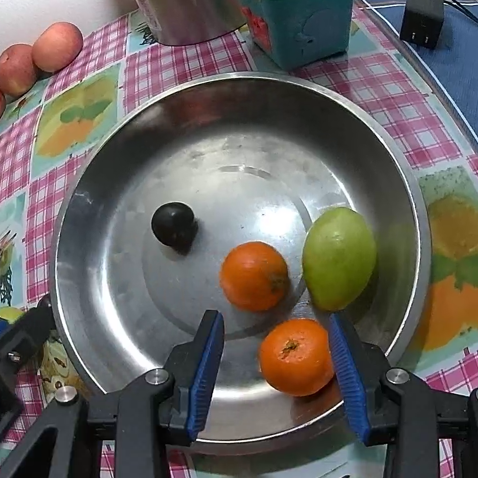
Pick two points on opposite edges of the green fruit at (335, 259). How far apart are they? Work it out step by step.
Physical span ≈ 3.8 cm
Edges: (302, 259), (376, 259)
Span in pixels = 376 - 302 = 74 px
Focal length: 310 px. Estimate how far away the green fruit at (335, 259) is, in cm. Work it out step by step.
Distance = focal length * physical span / span in pixels = 310 * 3.8 / 74 = 15.9 cm
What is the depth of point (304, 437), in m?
0.125
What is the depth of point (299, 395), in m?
0.137
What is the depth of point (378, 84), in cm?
22.0
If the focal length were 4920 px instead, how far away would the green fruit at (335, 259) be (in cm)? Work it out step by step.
Distance = focal length * physical span / span in pixels = 4920 * 3.8 / 74 = 252.6 cm
